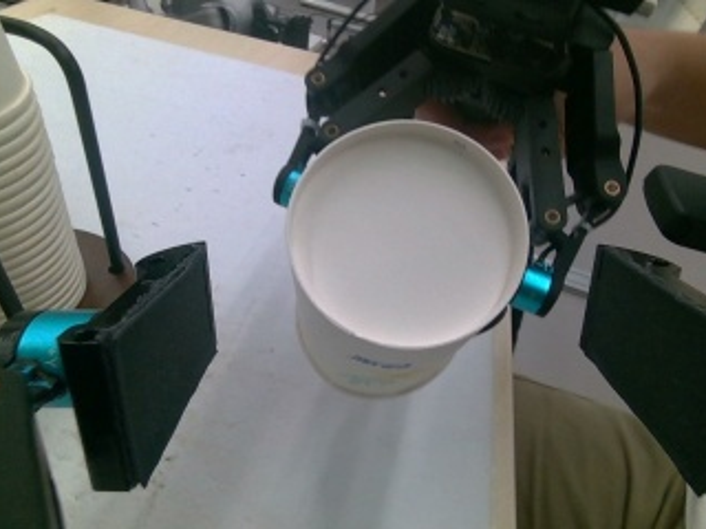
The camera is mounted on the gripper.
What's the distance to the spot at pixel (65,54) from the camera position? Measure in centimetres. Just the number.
19.3
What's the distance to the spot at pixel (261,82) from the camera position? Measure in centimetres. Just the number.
48.0
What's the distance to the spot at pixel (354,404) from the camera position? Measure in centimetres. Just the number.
24.2
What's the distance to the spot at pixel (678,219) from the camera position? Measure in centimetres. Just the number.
32.3
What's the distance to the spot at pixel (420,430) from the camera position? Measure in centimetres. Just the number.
23.7
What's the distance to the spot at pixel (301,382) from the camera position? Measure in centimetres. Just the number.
24.6
